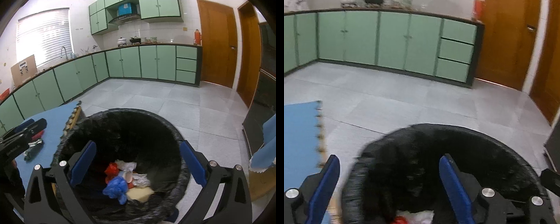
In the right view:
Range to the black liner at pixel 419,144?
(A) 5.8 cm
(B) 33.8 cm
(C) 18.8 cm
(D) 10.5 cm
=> (B)
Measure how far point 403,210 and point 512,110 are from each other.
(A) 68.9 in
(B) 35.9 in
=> (A)
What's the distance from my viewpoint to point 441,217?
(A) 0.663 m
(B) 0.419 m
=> (B)
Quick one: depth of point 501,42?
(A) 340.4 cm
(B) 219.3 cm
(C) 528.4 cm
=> (B)
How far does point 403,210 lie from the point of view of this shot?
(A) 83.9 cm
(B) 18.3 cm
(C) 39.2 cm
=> (C)
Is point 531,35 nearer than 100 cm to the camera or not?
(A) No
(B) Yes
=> (A)
